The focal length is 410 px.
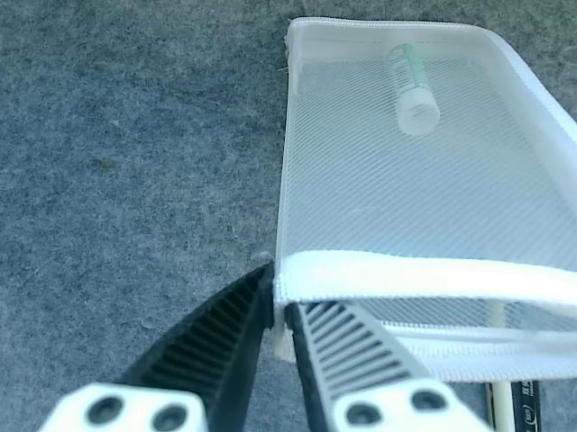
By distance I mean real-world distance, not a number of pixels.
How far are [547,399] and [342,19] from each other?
26.6 centimetres

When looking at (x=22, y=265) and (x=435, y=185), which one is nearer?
(x=435, y=185)

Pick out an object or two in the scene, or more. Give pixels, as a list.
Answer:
- clear tube (410,91)

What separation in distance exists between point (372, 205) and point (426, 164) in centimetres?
3.9

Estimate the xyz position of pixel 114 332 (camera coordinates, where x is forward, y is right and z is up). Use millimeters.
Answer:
(269, -114, -77)

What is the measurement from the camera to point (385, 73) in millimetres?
240

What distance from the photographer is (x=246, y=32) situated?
268mm

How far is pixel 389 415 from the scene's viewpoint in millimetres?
69

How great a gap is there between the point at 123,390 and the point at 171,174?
8.18 inches

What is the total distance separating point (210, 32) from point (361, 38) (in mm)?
99

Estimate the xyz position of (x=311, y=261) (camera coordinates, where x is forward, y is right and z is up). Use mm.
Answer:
(119, 7, -13)

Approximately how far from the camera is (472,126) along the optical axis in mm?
216

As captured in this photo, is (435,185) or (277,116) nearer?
(435,185)

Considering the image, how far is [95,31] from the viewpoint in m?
0.275

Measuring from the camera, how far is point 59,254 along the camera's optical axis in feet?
0.895

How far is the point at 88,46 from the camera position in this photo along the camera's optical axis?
0.275m

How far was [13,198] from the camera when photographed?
276 mm

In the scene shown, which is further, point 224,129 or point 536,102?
point 224,129
